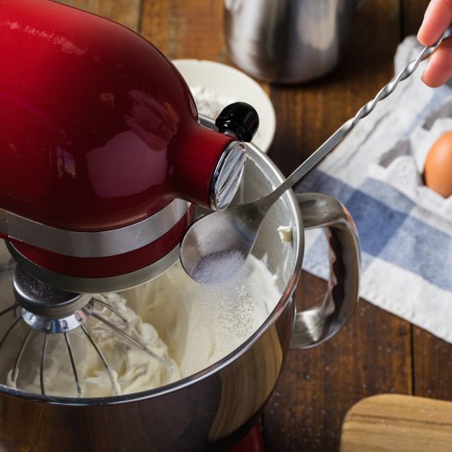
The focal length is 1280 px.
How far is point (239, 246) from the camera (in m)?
0.66
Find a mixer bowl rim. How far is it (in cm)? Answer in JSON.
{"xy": [140, 395], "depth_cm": 60.3}
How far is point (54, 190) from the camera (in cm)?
55.1
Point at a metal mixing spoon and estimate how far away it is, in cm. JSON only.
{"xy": [245, 221], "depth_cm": 65.8}
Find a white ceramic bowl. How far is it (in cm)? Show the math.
Location: (230, 92)
Endpoints: (174, 59), (274, 125)
Span in the image = sqrt((274 - 174)**2 + (125 - 59)**2) = 120 px
Actual span ~ 9.7 cm
Distance from the camera = focal length * actual span / span in the image = 1280 * 9.7 / 120 = 103.5 cm
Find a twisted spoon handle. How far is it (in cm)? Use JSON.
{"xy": [360, 115], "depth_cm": 63.1}
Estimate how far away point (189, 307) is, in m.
0.78
